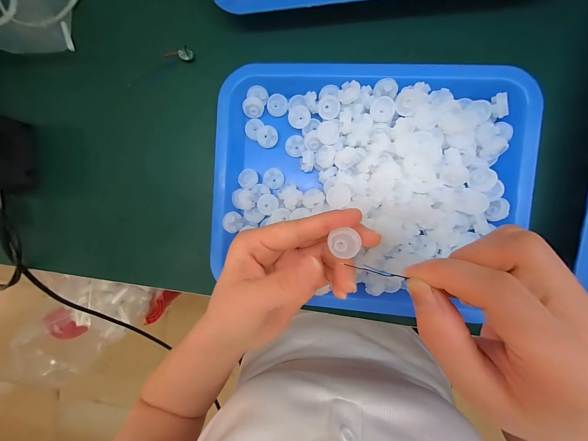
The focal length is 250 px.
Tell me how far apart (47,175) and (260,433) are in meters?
0.36

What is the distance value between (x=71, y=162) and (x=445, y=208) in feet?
1.42

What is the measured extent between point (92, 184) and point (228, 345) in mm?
314

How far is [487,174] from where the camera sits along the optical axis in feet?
0.70

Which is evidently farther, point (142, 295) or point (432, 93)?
point (142, 295)

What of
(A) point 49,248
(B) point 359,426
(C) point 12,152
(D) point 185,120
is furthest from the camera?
(D) point 185,120

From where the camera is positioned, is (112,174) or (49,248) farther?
(112,174)

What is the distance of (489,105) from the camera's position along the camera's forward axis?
0.22 meters

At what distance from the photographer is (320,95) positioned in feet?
0.78

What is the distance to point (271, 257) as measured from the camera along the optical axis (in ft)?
0.57

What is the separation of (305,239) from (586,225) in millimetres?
242

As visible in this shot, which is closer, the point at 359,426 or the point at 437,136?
the point at 359,426

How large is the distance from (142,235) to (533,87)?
20.61 inches

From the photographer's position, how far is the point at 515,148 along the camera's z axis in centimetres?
21.7

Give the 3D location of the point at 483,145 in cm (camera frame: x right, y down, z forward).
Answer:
(16.8, -6.6, 21.9)

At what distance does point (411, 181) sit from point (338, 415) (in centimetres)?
19.7

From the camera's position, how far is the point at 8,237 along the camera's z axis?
0.936 ft

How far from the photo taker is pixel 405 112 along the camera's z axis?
0.711 feet

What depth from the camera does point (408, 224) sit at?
0.22 meters

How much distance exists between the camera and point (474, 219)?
22.0 cm

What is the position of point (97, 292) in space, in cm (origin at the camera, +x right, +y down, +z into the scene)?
(-52.1, 19.0, 65.6)

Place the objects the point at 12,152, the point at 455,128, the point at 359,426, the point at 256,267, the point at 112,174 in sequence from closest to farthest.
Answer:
the point at 256,267, the point at 359,426, the point at 455,128, the point at 12,152, the point at 112,174

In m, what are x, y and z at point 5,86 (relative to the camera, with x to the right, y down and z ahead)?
(-0.313, -0.145, 0.268)
